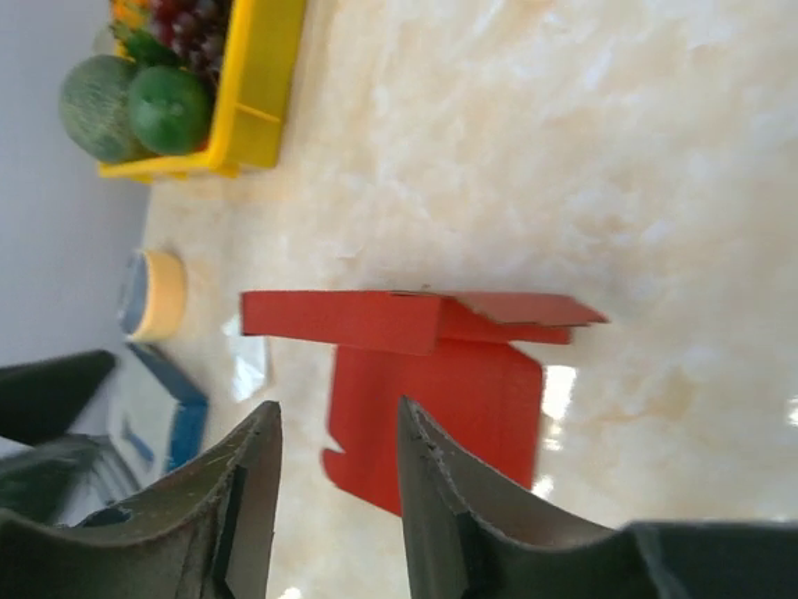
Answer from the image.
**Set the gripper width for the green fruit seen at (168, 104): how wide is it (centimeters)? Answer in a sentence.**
The green fruit seen at (168, 104) measures 6.0 cm across.

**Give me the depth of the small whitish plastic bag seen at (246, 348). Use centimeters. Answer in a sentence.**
Measured from the camera, the small whitish plastic bag seen at (246, 348) is 46.9 cm away.

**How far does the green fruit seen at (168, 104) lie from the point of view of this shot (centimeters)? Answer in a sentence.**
The depth of the green fruit seen at (168, 104) is 39.5 cm.

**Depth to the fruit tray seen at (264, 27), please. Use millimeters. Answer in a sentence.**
The fruit tray seen at (264, 27) lies at roughly 419 mm from the camera.

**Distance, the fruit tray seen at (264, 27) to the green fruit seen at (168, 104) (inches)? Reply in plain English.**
Straight-line distance, the fruit tray seen at (264, 27) to the green fruit seen at (168, 104): 3.9 in.

